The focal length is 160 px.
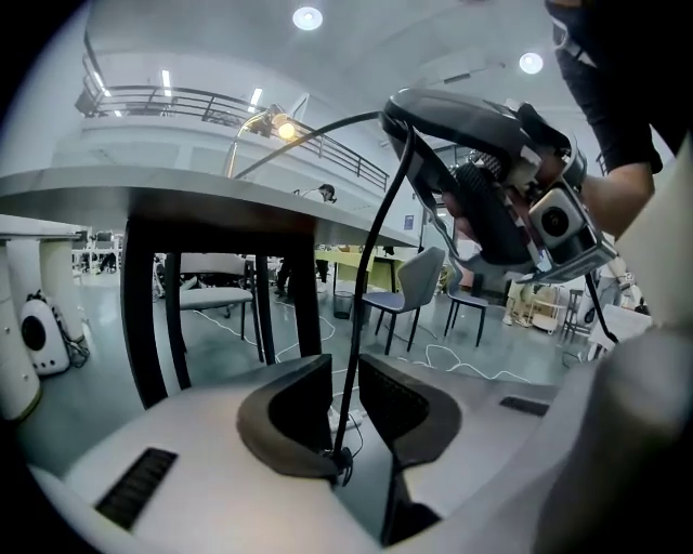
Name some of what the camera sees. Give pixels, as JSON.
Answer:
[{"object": "lit lamp", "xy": [285, 128]}]

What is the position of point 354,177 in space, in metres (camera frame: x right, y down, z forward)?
(0.198, -2.509, 3.777)

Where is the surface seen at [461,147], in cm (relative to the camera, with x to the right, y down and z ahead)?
(327.7, -370.0, 337.8)

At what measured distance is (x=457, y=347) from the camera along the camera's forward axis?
49.78 inches

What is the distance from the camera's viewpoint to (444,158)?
3.793 metres

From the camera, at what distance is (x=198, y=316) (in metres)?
1.274

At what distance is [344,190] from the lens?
12.407 ft

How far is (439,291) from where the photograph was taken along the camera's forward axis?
3887 millimetres

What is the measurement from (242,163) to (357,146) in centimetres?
320.3

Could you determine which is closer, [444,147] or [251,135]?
[251,135]

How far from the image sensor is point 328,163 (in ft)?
10.567

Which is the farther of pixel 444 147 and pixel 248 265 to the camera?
pixel 444 147

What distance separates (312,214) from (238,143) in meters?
3.482

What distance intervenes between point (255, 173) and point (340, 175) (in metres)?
1.938

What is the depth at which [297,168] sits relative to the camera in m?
2.883

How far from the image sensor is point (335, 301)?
5.787 feet

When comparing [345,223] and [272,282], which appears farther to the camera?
[272,282]

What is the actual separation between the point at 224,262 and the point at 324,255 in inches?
43.16
